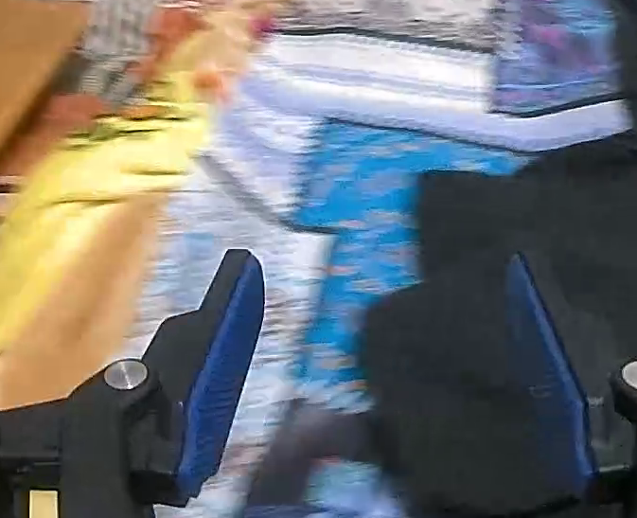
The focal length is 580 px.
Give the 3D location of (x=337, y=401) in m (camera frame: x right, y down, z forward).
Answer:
(0.009, 0.080, 0.316)

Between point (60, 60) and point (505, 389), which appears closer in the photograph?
point (505, 389)

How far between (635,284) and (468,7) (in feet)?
1.08

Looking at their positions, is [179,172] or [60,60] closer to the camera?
[179,172]

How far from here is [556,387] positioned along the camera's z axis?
87 millimetres

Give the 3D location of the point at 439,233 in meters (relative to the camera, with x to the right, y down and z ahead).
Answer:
(0.080, -0.016, 0.382)

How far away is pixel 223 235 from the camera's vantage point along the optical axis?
0.37 m

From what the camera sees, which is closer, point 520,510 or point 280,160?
point 520,510

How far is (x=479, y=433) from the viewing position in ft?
0.94

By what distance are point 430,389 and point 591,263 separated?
132 mm

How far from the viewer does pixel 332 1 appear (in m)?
0.53

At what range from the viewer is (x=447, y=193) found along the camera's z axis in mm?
396

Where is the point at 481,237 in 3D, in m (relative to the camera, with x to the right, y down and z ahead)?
(0.105, -0.012, 0.370)

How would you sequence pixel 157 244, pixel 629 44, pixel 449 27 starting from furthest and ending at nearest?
pixel 449 27 > pixel 629 44 > pixel 157 244

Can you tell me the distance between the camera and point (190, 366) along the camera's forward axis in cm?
9.1

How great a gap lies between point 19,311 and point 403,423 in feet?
0.73

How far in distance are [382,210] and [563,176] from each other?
134 mm

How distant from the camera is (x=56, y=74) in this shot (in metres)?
0.56

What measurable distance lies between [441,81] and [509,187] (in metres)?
0.16

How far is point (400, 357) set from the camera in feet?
1.03

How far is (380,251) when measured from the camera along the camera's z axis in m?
0.39

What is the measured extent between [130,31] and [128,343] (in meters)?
0.61

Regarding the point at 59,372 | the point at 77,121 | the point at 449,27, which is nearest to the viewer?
the point at 59,372
